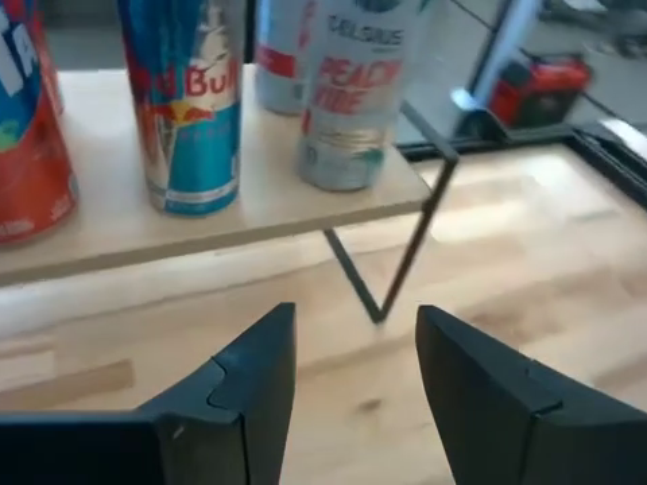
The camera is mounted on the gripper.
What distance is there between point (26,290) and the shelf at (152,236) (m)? 0.211
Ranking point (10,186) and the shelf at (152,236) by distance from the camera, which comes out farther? shelf at (152,236)
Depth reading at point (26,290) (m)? 0.362
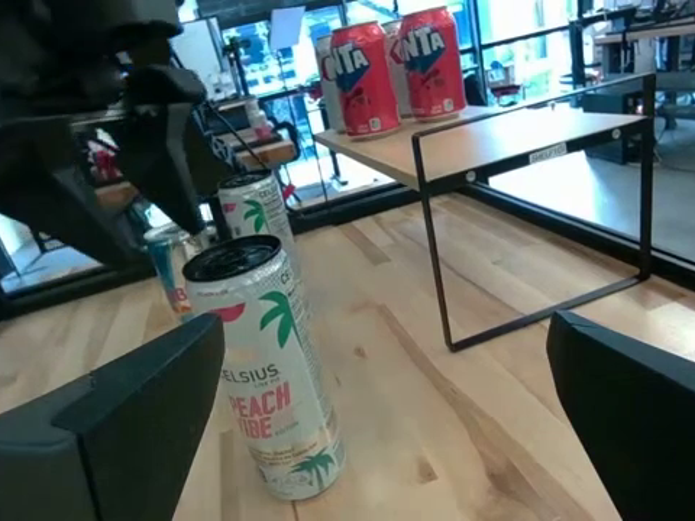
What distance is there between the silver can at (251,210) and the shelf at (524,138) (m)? 0.243
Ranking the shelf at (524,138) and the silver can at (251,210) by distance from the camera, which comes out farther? silver can
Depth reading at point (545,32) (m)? 3.305
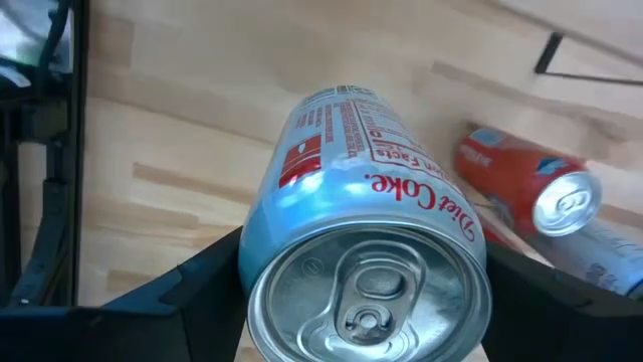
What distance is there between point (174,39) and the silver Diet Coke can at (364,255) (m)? 0.290
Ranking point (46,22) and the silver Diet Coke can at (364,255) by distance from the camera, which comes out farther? point (46,22)
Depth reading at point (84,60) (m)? 0.275
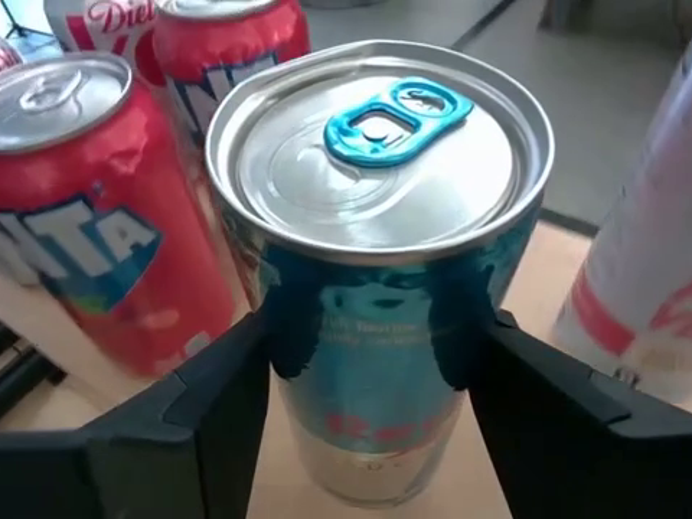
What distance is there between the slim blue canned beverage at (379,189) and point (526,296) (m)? 0.169
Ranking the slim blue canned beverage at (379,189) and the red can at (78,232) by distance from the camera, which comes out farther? red can
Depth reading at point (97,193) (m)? 0.130
